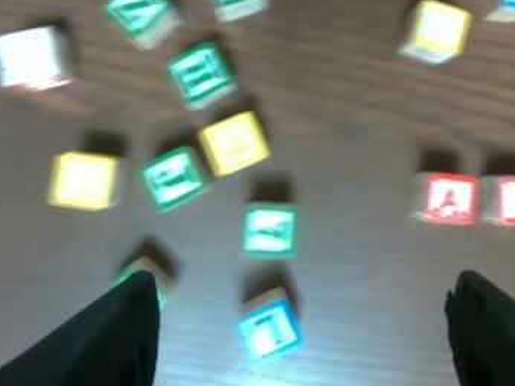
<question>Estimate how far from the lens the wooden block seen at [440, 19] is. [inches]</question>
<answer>Around 12.0 inches.</answer>
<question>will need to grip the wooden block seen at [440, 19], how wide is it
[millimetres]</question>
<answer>Around 37 millimetres.</answer>
